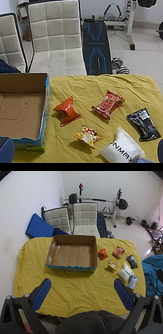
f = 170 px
<question>Distance from camera to the orange bag located at column 67, row 114: does it exceed 30 cm? (yes/no)</question>
<answer>yes</answer>
<question>What's the distance from my viewpoint to the red pack located at column 108, row 105? In cm, please.</question>
<answer>roughly 63.4 cm</answer>
<question>Please report how much more distance separates the camera from pixel column 122, row 38 than from the white bag located at column 121, row 152. In cm, please.</question>
<answer>roughly 179.6 cm</answer>
